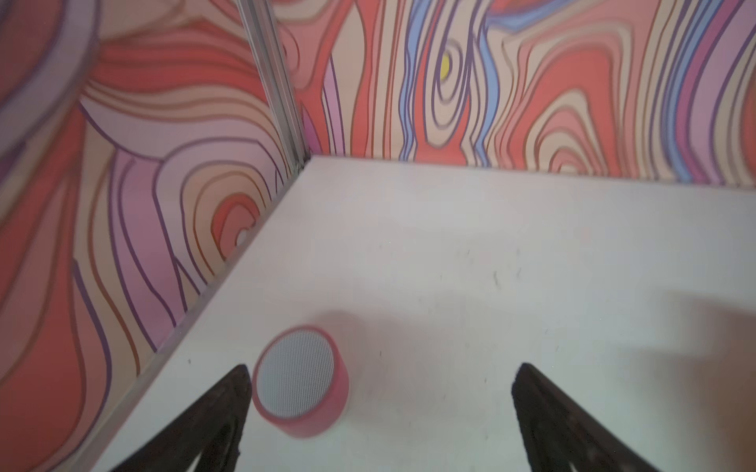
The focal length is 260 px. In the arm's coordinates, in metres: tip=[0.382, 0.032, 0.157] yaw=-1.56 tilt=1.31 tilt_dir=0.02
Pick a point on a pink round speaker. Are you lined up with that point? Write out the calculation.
Pink round speaker: at (300, 377)
Spot straight below the gripper: (386, 468)
Error right in the image ≈ -0.057 m
Error up in the image ≈ 0.039 m
Image right, in the arm's axes = (cos(yaw), sin(yaw)) = (cos(-1.56), sin(-1.56)) = (0.011, -1.000)
Image up, in the arm's axes = (-sin(yaw), cos(yaw)) = (1.000, 0.011)
Move = error right × image right + error up × image up = -0.057 × (0.011, -1.000) + 0.039 × (1.000, 0.011) = (0.038, 0.057) m
New position = tip + move = (0.382, 0.032) + (0.038, 0.057) = (0.420, 0.089) m
Distance to move = √(0.038² + 0.057²) = 0.069 m
Lined up (within 0.02 m)? 0.069 ≥ 0.02, so no
